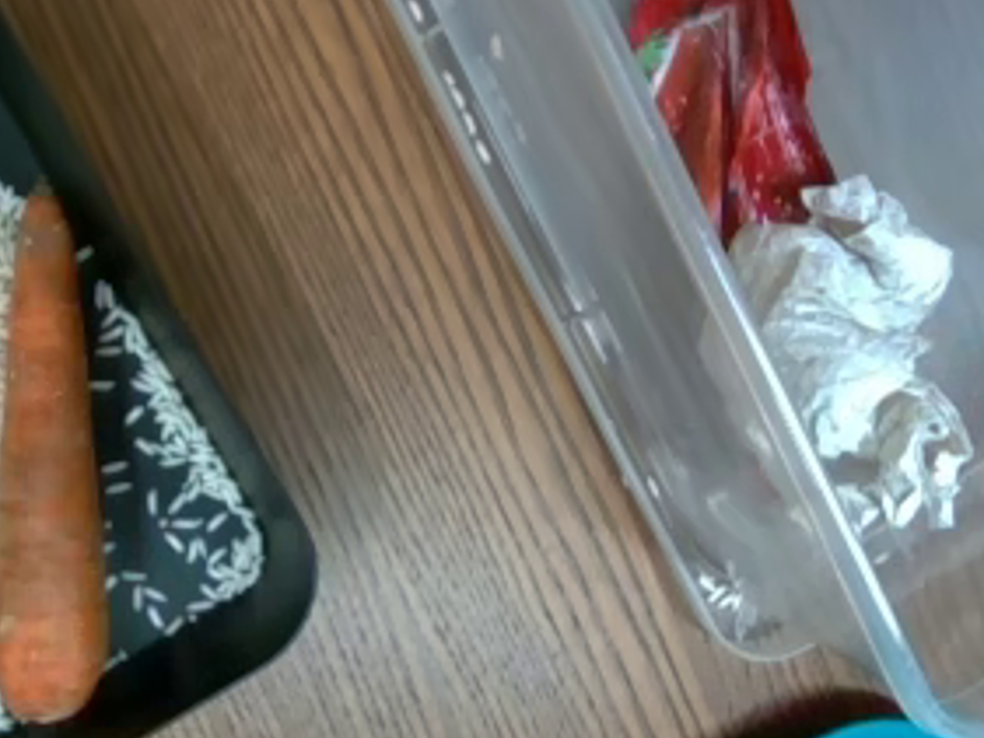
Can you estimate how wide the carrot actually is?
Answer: 2.1 cm.
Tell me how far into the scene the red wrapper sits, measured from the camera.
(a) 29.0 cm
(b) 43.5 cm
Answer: a
